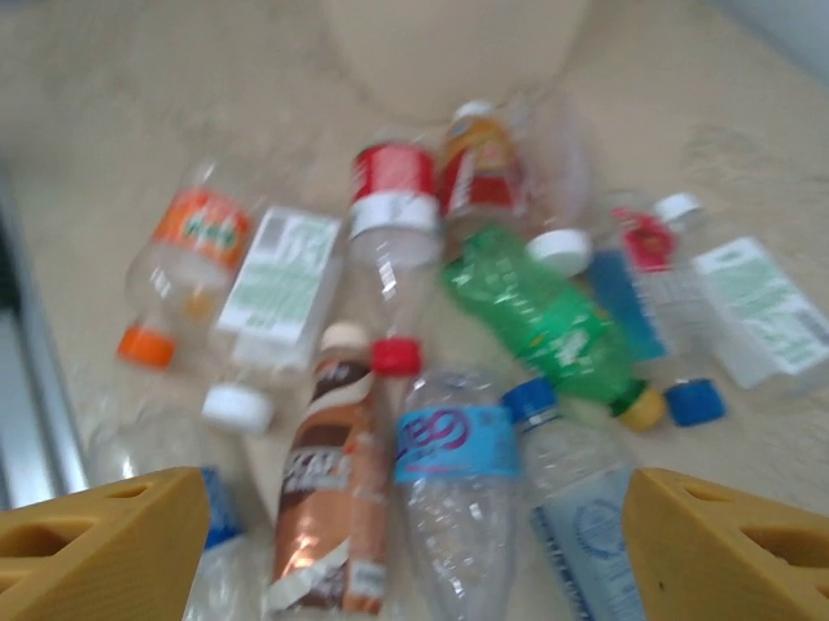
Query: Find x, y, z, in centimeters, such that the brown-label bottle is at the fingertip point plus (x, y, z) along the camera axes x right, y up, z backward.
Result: (-3.9, -8.6, -14.4)
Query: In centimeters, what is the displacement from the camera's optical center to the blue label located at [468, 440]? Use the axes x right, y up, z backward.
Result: (3.1, -7.2, -27.4)
